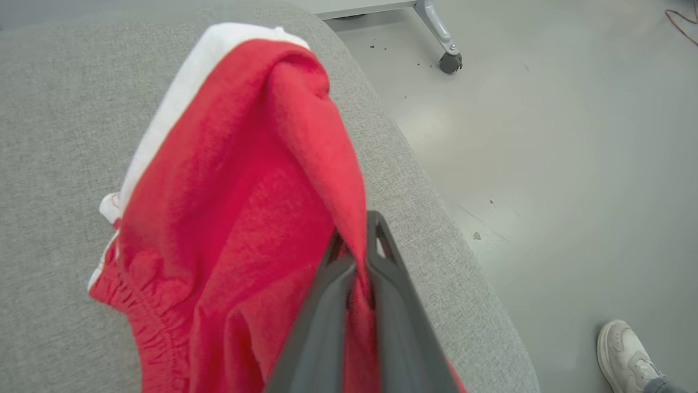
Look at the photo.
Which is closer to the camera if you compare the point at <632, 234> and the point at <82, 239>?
point at <82, 239>

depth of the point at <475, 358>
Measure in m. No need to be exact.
0.19

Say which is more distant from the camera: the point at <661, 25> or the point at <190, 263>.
point at <661, 25>

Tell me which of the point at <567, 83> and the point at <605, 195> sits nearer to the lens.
point at <605, 195>

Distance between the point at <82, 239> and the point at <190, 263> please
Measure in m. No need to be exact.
0.08

